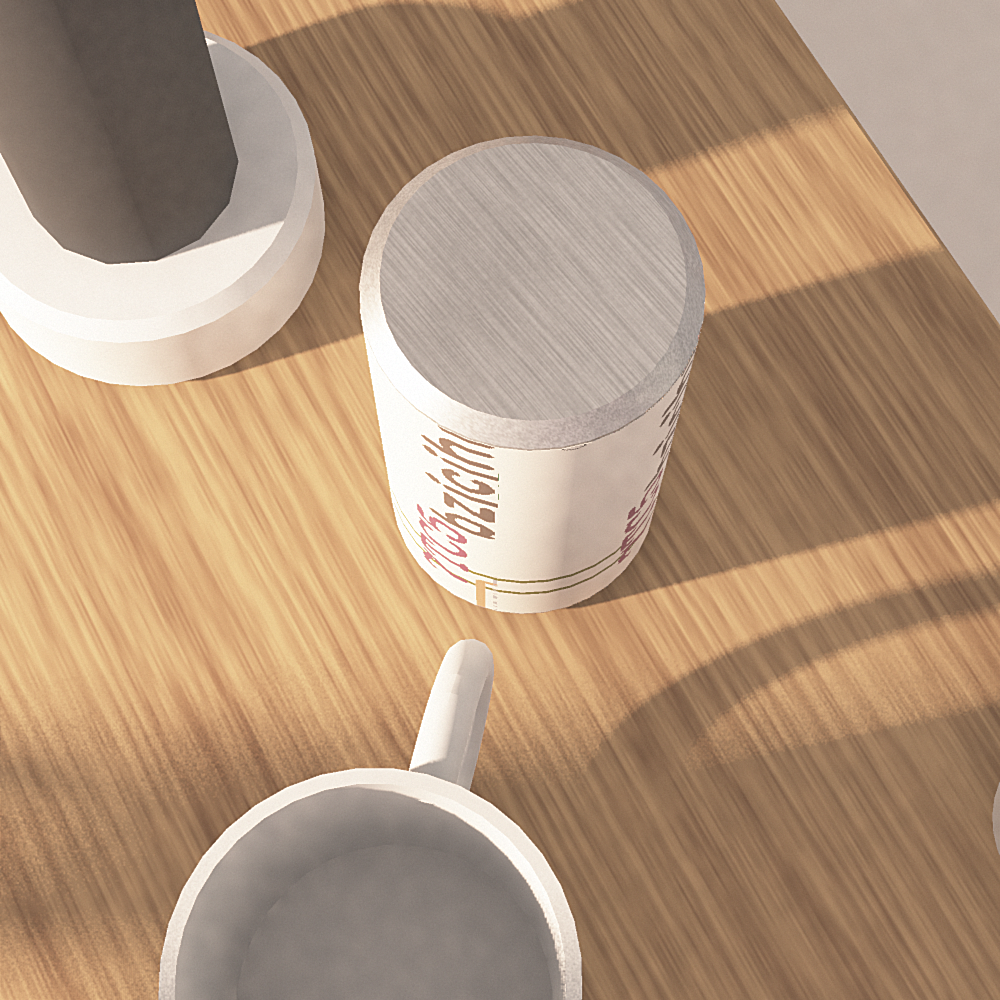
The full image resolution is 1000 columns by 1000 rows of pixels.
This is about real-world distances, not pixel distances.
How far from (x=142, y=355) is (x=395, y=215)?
12.1 cm

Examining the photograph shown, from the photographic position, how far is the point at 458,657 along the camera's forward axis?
0.366m

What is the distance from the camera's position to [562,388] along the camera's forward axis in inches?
12.89

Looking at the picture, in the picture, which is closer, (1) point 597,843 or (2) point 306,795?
(2) point 306,795

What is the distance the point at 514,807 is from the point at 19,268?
0.177 metres

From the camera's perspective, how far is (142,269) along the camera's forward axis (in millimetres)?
432

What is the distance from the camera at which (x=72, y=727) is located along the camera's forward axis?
1.411 feet

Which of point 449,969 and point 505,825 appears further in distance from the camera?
point 449,969

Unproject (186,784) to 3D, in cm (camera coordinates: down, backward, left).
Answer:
(6.8, -42.6, 7.5)

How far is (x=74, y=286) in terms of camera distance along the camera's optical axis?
1.411 feet

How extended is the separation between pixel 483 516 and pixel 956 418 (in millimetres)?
152

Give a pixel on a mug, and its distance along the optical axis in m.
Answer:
[380,883], 0.414 m

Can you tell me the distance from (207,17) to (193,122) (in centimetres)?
11.2

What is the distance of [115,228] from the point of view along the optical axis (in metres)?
0.415

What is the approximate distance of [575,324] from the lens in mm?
332

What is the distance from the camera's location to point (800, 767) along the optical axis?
427mm

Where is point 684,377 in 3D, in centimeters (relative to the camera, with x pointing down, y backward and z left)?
(-2.4, -34.1, -3.5)

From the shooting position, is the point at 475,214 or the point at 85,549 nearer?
the point at 475,214
